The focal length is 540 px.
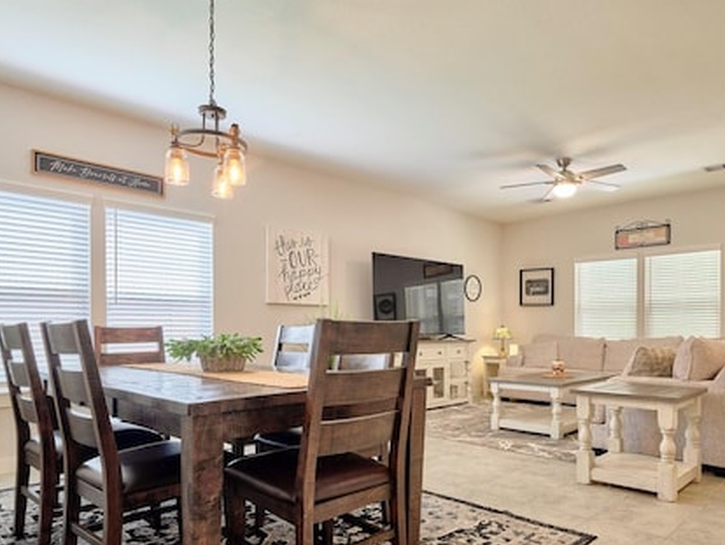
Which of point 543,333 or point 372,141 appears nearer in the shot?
point 372,141

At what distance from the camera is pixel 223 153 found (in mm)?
2606

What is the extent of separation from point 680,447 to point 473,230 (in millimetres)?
4610

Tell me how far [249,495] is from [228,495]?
120 millimetres

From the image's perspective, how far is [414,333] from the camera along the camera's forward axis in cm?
191

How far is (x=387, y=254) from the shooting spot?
6216 mm

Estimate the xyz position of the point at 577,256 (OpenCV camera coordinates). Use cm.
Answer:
(297, -21, 727)

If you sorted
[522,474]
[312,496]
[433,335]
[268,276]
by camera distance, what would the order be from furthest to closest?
[433,335]
[268,276]
[522,474]
[312,496]

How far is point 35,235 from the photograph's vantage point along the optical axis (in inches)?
158

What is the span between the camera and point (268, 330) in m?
5.21

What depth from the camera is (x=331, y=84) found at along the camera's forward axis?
12.3 feet

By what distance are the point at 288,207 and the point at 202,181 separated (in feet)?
2.87

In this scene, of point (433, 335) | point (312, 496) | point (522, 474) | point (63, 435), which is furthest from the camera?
point (433, 335)

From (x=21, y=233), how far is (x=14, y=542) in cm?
217

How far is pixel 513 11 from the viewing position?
2.83 m

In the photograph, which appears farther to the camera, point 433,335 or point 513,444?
point 433,335

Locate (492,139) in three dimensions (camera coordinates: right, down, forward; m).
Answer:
(1.13, -1.13, 4.67)

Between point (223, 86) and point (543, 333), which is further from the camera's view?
point (543, 333)

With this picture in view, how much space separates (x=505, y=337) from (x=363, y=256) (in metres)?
2.60

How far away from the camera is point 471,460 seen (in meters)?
3.83

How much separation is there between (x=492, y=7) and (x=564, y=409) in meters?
4.00

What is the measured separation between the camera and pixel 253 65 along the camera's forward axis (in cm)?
350

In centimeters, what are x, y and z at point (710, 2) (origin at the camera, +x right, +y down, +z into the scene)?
(173, -134, 265)
